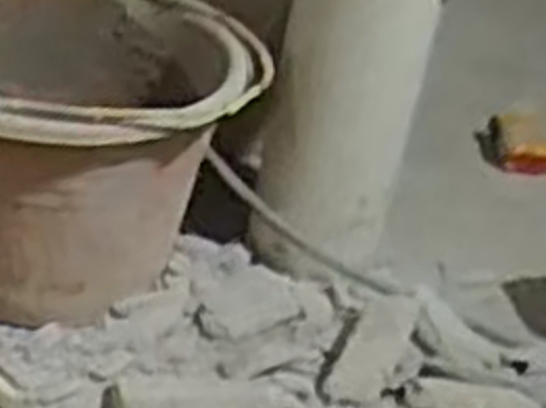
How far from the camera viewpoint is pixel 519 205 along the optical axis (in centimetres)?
128.9

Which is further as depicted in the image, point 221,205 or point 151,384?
point 221,205

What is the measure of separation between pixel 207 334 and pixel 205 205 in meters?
0.147

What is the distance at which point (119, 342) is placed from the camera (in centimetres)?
100.5

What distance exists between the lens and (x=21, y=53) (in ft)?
3.681

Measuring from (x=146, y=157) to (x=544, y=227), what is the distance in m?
0.477

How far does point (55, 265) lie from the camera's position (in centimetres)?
97.5

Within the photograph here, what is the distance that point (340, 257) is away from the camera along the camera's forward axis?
1075 millimetres

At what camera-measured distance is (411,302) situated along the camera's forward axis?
1.027m

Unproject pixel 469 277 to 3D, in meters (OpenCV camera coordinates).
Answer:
(0.166, 0.063, 1.128)

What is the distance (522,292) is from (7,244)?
0.444m

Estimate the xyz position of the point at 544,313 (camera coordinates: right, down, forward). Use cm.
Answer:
(22.8, 9.2, 112.3)

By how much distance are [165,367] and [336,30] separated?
28.4cm

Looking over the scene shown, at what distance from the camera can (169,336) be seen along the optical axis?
1.015 metres

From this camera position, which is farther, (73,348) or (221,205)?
(221,205)

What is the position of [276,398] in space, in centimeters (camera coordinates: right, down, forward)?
(0.2, 14.0, 95.7)

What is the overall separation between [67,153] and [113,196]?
0.177ft

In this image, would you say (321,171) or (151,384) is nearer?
(151,384)

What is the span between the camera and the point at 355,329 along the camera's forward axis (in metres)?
1.005

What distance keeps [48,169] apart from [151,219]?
0.349 ft

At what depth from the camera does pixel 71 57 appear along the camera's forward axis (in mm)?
1124
